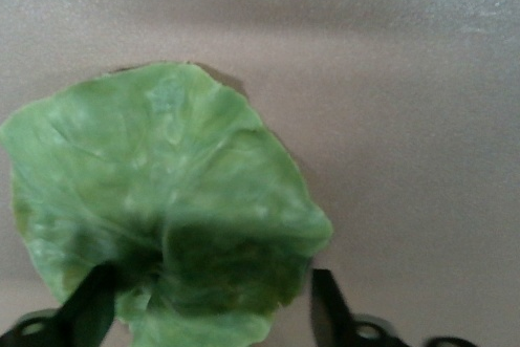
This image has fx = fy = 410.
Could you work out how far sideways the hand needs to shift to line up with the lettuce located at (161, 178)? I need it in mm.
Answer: 15 mm to the left
